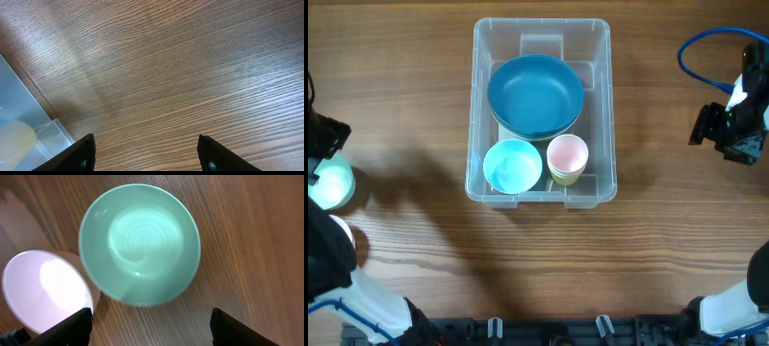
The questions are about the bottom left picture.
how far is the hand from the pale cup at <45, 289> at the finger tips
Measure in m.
0.217 metres
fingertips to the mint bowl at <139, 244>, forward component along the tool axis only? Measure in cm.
11.8 centimetres
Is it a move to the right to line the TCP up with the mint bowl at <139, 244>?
no
